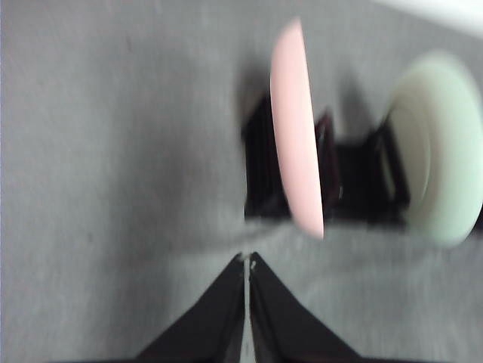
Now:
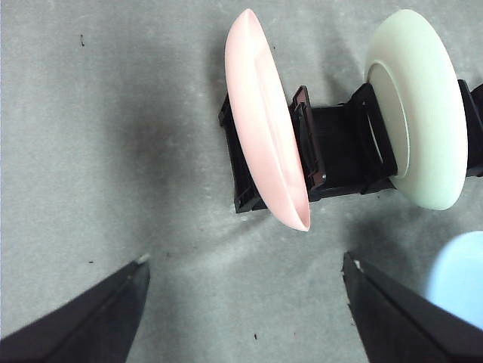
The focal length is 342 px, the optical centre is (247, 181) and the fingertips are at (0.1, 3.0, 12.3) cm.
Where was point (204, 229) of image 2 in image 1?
[210, 228]
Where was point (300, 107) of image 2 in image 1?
[323, 131]
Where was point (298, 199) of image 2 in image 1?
[319, 204]
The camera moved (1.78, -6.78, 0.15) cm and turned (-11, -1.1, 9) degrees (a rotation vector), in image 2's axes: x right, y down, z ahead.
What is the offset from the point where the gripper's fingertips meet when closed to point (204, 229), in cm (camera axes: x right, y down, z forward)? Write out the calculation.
In image 1: (210, 228)
Lens distortion: small
With the camera's turn undone = (210, 228) rotated by (11, 1.1, -9) degrees = (220, 167)
Parallax in y = 167 − 229 = -62 px
Pixels from centre = 167 − 181 = -14 px
Depth = (focal length × move down − pixels from centre × move ahead) ÷ parallax = (342 × (-6.78) − (-14) × 0.15) ÷ (-62) = (-2318.76 − (-2.1)) ÷ (-62) = -2316.66 ÷ (-62) = 37.4 cm
Right of the camera = (x − centre x) × depth ÷ focal length = (204 − 247) × 37.4 ÷ 342 = -4.7 cm
Down from the camera = (y − centre y) × depth ÷ focal length = (229 − 181) × 37.4 ÷ 342 = 5.2 cm
From the fingertips = (right, down, depth) − fingertips = (-4.7, 5.2, 37.4) − (0.1, 3.0, 12.3) = (-4.8, 2.2, 25.1) cm
Between the fingers? no
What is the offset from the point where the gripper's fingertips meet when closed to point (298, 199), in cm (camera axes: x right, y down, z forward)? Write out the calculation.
In image 1: (319, 204)
Lens distortion: small
With the camera's turn undone = (319, 204) rotated by (11, 1.1, -9) degrees = (324, 126)
Parallax in y = 126 − 199 = -73 px
Pixels from centre = 126 − 181 = -55 px
Depth = (focal length × move down − pixels from centre × move ahead) ÷ parallax = (342 × (-6.78) − (-55) × 0.15) ÷ (-73) = (-2318.76 − (-8.25)) ÷ (-73) = -2310.51 ÷ (-73) = 31.7 cm
Right of the camera = (x − centre x) × depth ÷ focal length = (298 − 247) × 31.7 ÷ 342 = 4.7 cm
Down from the camera = (y − centre y) × depth ÷ focal length = (199 − 181) × 31.7 ÷ 342 = 1.7 cm
From the fingertips = (right, down, depth) − fingertips = (4.7, 1.7, 31.7) − (0.1, 3.0, 12.3) = (4.6, -1.3, 19.4) cm
Between the fingers? no
